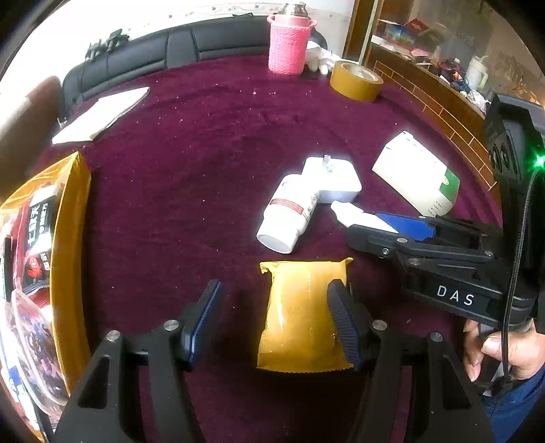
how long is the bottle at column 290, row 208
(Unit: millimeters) Approx. 60mm.
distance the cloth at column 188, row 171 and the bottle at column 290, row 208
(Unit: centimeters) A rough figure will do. Approx. 12cm.
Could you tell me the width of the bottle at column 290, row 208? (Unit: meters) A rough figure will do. Approx. 0.03m.
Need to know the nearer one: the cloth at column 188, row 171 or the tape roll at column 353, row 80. The cloth.
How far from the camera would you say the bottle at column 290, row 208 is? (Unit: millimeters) Approx. 147mm.
